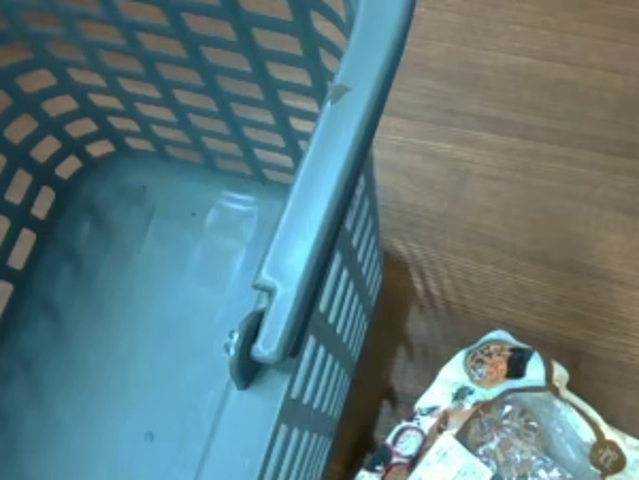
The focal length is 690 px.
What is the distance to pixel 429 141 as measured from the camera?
1.678 ft

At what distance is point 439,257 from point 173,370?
0.19m

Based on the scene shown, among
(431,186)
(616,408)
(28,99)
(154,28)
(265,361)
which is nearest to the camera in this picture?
(265,361)

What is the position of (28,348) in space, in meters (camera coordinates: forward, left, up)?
(0.497, 0.190, -0.074)

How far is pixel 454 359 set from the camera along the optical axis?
0.43 meters

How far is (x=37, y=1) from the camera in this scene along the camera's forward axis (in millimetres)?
382

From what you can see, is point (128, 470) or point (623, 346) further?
point (128, 470)

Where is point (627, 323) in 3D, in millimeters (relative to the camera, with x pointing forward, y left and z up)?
(430, -204, -54)

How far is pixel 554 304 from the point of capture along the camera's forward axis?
446 mm

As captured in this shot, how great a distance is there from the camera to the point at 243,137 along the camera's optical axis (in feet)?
1.44

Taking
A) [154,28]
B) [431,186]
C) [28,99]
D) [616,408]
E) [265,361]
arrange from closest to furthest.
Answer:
[265,361]
[154,28]
[616,408]
[28,99]
[431,186]

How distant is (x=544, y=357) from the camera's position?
1.359ft

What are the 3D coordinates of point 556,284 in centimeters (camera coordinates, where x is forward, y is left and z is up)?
(45.0, -16.1, -3.0)

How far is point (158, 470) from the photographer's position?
455 mm

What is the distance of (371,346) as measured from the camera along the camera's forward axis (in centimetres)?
46.7

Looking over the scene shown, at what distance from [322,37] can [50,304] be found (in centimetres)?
29.8

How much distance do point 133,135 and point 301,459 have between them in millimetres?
266

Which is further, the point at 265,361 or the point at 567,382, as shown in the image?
the point at 567,382

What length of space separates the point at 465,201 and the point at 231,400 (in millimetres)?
336

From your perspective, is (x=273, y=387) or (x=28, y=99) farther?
(x=28, y=99)

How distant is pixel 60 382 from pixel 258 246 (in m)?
0.16

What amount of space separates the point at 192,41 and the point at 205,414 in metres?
0.23

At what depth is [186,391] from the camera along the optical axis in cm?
46.8
